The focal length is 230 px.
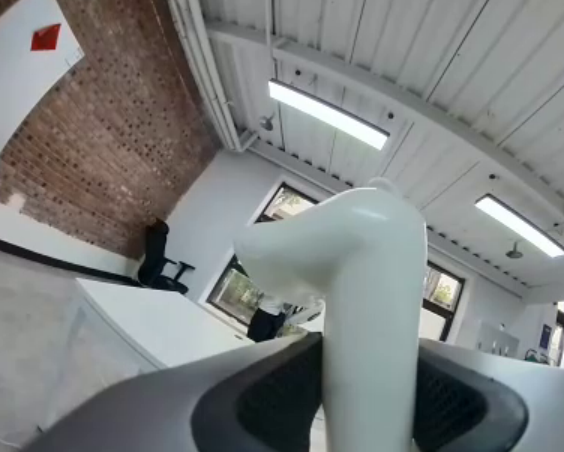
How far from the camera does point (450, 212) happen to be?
234.2 cm

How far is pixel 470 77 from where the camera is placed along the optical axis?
1.039 m

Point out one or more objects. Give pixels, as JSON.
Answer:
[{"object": "dish", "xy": [366, 313]}]

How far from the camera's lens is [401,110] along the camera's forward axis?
57.96 inches

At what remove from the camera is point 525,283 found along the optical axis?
2.369 meters

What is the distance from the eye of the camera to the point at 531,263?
194.6cm

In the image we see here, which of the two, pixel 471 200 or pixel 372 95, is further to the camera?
pixel 471 200

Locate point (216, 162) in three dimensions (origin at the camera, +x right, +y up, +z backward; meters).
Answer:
(-1.064, 0.993, -3.692)

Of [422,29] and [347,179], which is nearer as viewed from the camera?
[422,29]

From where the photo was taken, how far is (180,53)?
2.142 m

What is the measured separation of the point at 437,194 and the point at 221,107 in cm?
289.1

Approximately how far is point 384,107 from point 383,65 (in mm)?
413

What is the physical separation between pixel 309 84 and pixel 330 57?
0.481 metres

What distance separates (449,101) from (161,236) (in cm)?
345.4

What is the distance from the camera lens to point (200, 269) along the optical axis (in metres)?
3.186

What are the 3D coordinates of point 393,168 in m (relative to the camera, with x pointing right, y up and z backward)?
(1.286, 0.692, -2.400)

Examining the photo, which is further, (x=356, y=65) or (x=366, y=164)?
(x=366, y=164)

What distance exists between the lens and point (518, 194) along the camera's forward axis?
1415mm
